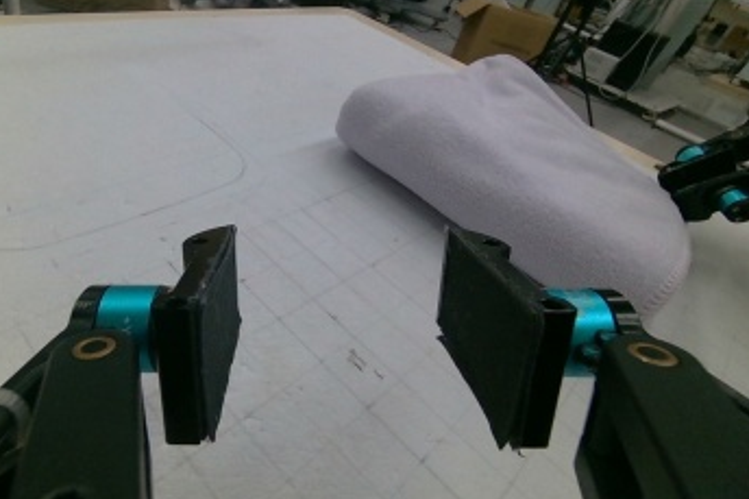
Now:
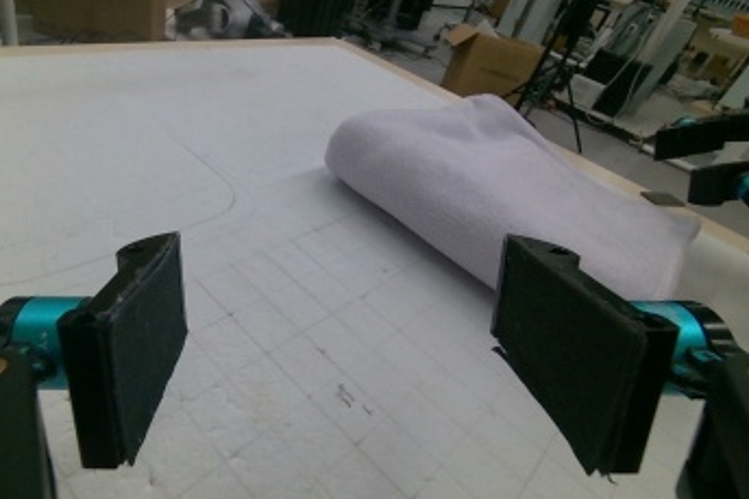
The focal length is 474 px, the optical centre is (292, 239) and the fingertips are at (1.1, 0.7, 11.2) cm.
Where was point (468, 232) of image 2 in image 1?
[483, 203]
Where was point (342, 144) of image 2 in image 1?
[354, 114]
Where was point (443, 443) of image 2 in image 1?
[453, 406]
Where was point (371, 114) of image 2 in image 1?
[383, 82]
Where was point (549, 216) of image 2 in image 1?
[567, 188]
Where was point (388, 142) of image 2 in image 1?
[400, 112]
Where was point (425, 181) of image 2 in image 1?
[439, 152]
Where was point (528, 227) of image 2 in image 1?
[546, 199]
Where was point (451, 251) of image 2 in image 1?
[465, 222]
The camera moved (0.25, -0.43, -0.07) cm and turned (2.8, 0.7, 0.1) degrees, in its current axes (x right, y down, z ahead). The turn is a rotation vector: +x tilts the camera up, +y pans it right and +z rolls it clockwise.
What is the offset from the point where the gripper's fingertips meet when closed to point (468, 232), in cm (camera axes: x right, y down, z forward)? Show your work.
Same point in image 1: (483, 203)
Lens distortion: small
With the camera's turn undone = (483, 203) rotated by (-2.8, -0.7, -0.1) degrees = (476, 226)
Shift in x = 476 - 468 = 8 px, too small to triangulate
Estimated depth ~ 23.6 cm
Right of the camera = (x - centre x) * depth / focal length = (468 - 292) * 23.6 / 474 = 8.8 cm
Down from the camera = (y - centre y) * depth / focal length = (232 - 239) * 23.6 / 474 = -0.3 cm
From the fingertips = (right, down, depth) - fingertips = (8.8, -0.3, 23.6) - (1.1, 0.7, 11.2) = (7.7, -1.0, 12.4) cm
Would the fingertips close on that exact spot? no
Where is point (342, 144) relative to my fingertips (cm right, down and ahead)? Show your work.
Same point in image 1: (354, 114)
Lens distortion: small
With the camera's turn undone = (354, 114) rotated by (-2.8, -0.7, -0.1) degrees = (347, 139)
Shift in x = 347 - 342 = 5 px, too small to triangulate
Estimated depth ~ 27.5 cm
Right of the camera = (x - centre x) * depth / focal length = (342 - 292) * 27.5 / 474 = 2.9 cm
Down from the camera = (y - centre y) * depth / focal length = (144 - 239) * 27.5 / 474 = -5.5 cm
From the fingertips = (right, down, depth) - fingertips = (2.9, -5.5, 27.5) - (1.1, 0.7, 11.2) = (1.8, -6.2, 16.3) cm
Would the fingertips close on that exact spot? no
